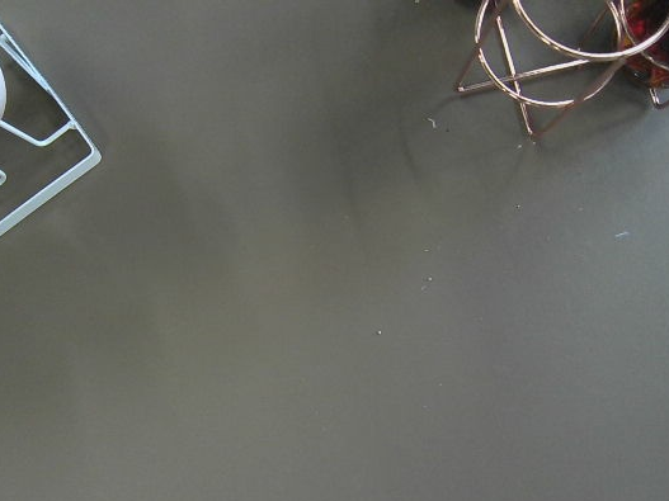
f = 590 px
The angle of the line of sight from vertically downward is 9°.
